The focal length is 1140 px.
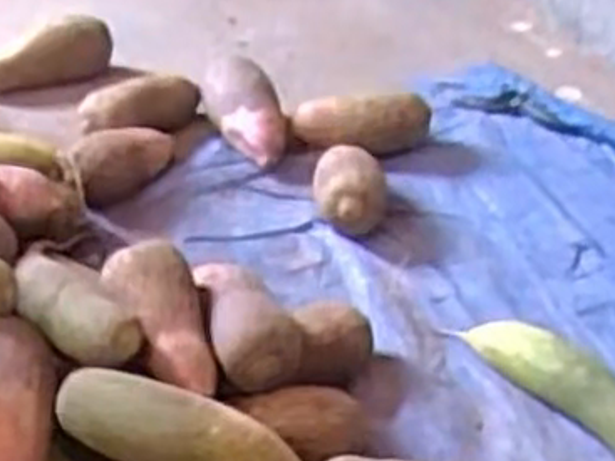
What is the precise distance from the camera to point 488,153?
1.24 m

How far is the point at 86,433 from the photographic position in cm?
79.6

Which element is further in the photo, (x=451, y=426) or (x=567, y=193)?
(x=567, y=193)

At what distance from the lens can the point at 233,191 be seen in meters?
1.16

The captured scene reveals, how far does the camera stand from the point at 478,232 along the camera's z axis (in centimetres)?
115.3

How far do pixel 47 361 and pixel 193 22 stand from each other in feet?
2.25

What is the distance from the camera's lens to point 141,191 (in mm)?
1153

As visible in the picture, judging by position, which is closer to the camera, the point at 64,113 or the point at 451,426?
the point at 451,426

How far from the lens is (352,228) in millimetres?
1114

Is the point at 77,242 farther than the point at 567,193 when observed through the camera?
No

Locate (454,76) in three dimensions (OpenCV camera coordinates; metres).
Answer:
(0.177, -0.186, 1.364)

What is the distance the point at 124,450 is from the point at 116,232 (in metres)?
0.34

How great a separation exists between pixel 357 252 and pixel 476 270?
117 mm

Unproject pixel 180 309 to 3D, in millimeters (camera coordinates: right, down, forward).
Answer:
(-98, 60, 882)

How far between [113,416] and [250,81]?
531 mm

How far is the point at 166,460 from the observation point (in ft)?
2.59

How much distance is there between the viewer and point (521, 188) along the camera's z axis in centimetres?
120.6

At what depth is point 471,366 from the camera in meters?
0.99

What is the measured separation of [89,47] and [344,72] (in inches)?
12.45

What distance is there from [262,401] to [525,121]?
0.57 metres

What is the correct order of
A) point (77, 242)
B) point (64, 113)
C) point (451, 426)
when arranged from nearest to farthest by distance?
point (451, 426)
point (77, 242)
point (64, 113)

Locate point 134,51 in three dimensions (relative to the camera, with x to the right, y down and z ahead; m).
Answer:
(-0.221, -0.230, 1.453)

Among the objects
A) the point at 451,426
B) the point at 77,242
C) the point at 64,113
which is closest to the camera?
the point at 451,426
